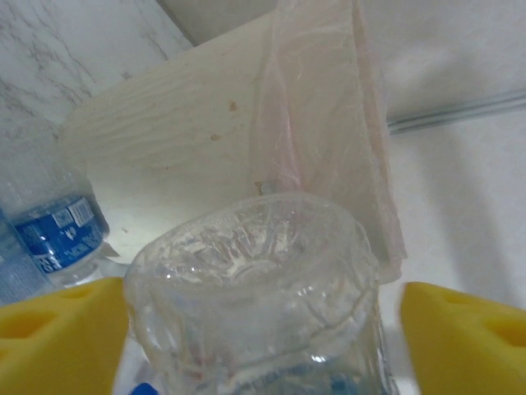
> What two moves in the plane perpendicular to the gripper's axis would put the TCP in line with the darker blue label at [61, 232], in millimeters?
It's 165 mm left and 79 mm down in the gripper's frame.
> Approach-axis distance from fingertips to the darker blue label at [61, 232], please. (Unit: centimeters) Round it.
14 cm.
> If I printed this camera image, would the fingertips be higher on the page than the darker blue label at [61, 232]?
No.
